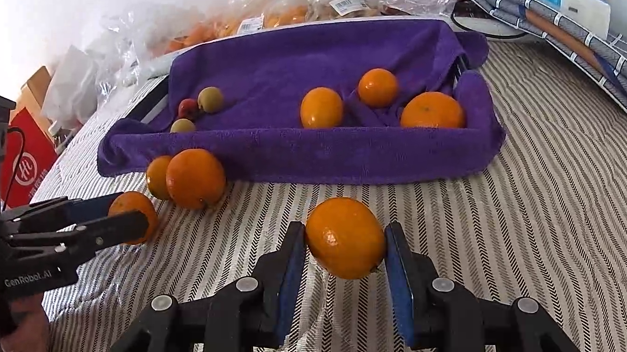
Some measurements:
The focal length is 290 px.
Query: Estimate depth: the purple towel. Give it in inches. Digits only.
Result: 12.3
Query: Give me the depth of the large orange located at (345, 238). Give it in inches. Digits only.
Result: 4.2
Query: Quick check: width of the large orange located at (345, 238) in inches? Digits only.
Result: 1.1
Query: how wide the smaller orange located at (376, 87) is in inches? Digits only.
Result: 1.2
